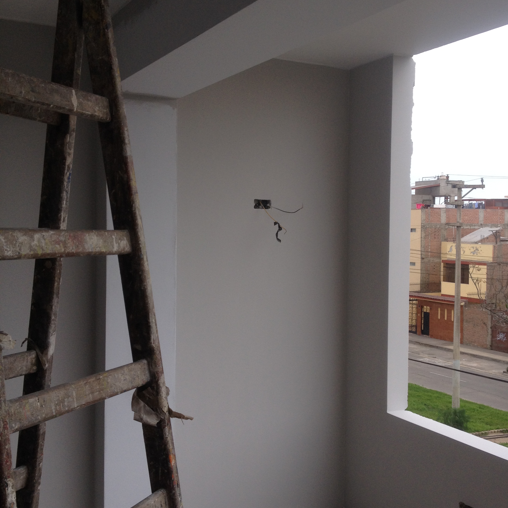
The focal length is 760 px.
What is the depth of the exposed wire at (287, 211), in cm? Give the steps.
Edges: (273, 207), (303, 206)
Physical size ≈ 15.7 cm
Size in pixels = √((303 - 273)² + (207 - 206)²) = 30 px
Depth = focal length · physical size / size in pixels = 760 · 15.7 / 30 = 397.7 cm
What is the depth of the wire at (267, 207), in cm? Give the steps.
Edges: (254, 202), (280, 239)
Physical size ≈ 23.5 cm
Size in pixels = √((280 - 254)² + (239 - 202)²) = 45 px
Depth = focal length · physical size / size in pixels = 760 · 23.5 / 45 = 396.9 cm
